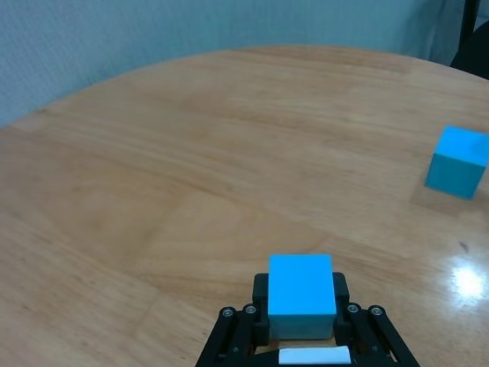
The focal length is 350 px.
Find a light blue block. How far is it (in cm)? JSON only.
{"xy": [302, 310], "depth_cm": 14.5}
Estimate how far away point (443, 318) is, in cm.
17.5
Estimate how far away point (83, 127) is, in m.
0.328
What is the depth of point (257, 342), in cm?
14.5
